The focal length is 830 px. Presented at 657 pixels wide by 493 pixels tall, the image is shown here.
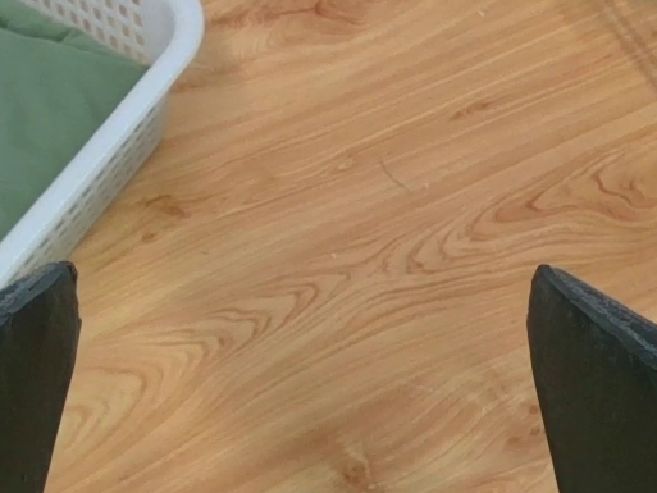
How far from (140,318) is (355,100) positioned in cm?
17.5

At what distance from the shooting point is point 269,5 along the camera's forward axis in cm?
51.4

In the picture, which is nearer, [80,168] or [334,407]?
[80,168]

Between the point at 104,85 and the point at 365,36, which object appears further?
the point at 365,36

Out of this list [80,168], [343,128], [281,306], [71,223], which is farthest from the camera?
[343,128]

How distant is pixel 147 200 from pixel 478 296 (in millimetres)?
189

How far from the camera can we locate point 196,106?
48.8cm

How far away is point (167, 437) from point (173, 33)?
0.649 feet

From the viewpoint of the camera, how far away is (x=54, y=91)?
417mm

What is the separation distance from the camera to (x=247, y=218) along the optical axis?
1.508 ft

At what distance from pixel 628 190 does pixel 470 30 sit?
0.134 m

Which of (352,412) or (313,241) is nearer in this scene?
(352,412)

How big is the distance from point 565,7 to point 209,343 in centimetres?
29.5

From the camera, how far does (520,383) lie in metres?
0.420

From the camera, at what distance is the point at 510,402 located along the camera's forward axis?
0.416 meters

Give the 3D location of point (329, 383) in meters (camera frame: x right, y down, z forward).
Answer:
(0.000, 0.068, 0.424)

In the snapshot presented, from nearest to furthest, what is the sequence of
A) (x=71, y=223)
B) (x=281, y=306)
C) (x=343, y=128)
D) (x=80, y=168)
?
1. (x=80, y=168)
2. (x=71, y=223)
3. (x=281, y=306)
4. (x=343, y=128)

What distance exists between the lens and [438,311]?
1.429ft

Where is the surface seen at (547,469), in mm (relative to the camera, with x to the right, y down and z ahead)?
(103, 105, 404)

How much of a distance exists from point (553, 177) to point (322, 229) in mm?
132

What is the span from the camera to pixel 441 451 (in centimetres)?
40.9

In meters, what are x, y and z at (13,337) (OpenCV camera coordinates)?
(-0.044, 0.012, 0.114)

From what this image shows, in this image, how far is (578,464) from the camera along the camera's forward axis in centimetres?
12.4
